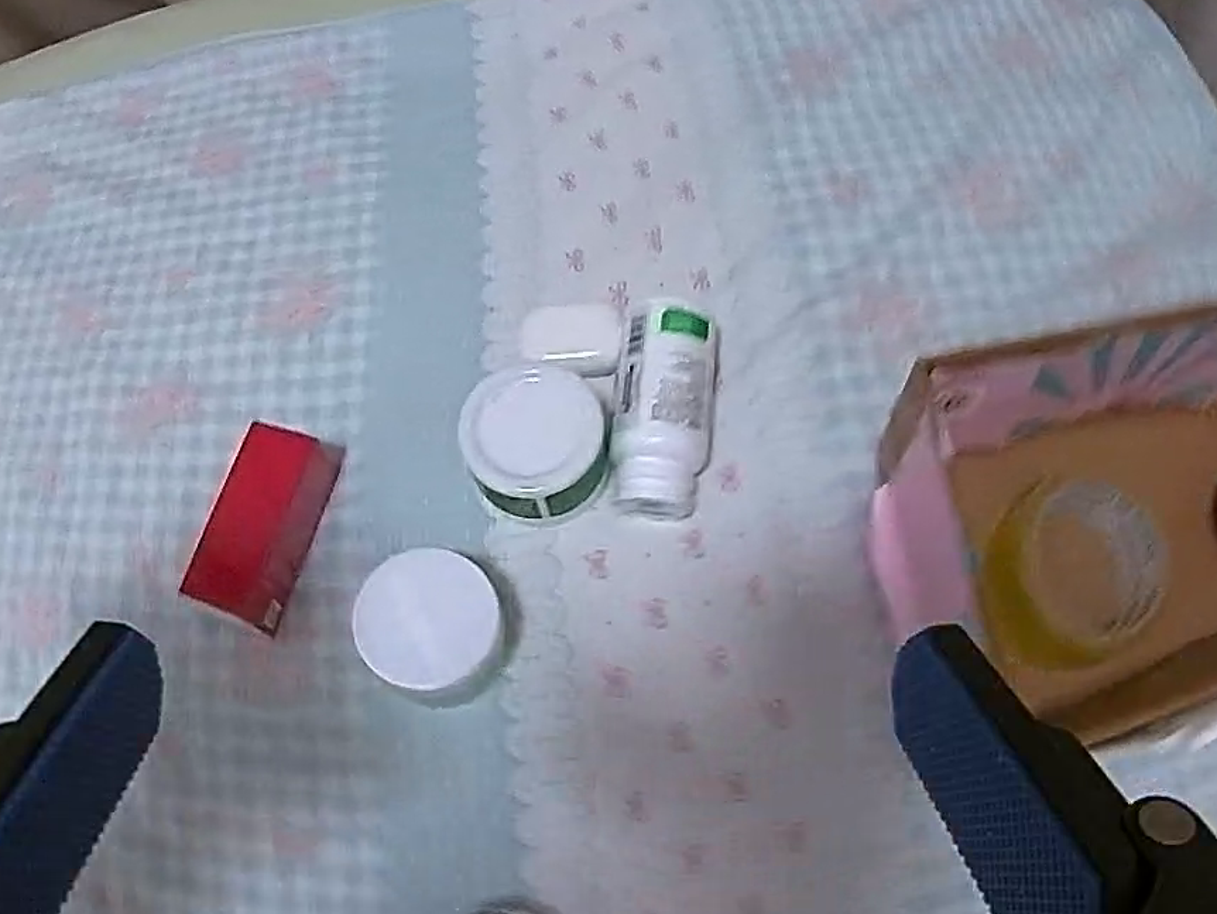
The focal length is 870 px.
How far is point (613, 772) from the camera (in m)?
0.374
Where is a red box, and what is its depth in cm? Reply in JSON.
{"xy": [261, 529], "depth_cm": 42.1}
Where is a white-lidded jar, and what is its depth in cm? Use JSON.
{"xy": [427, 625], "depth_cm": 37.9}
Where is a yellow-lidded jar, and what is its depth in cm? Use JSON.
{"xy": [1073, 568], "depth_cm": 36.5}
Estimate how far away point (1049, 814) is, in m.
0.066
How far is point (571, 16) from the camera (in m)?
0.614
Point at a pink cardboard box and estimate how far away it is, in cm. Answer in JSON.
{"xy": [1172, 512], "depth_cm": 37.7}
